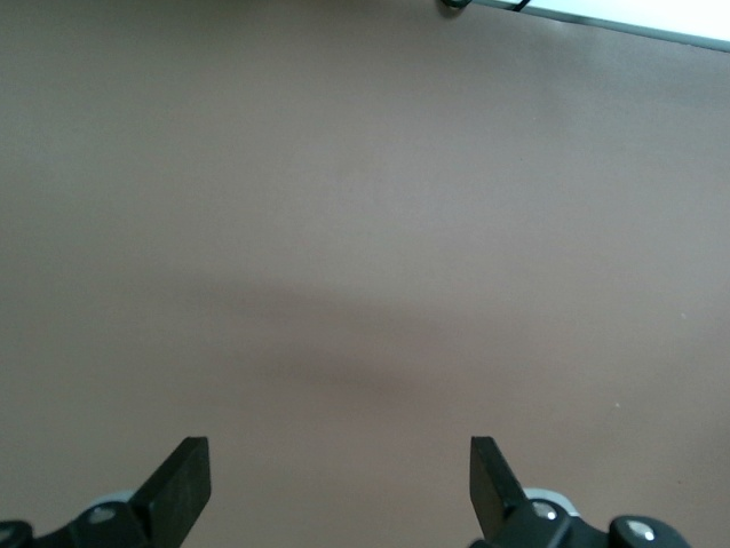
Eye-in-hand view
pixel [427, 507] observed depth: 20.3 inches
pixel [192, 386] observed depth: 20.2 inches
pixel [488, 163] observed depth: 19.2 inches
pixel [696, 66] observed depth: 18.8 inches
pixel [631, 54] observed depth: 18.8 inches
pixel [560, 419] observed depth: 19.8 inches
